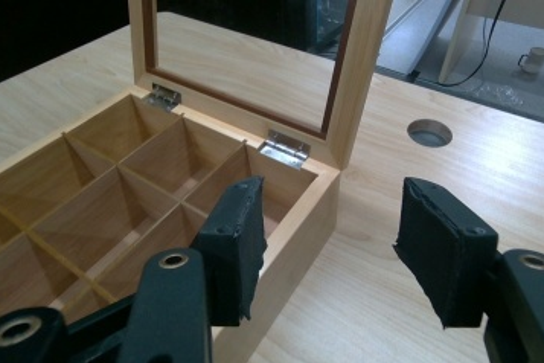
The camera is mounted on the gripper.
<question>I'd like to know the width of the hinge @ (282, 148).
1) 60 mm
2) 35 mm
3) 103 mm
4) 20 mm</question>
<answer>4</answer>
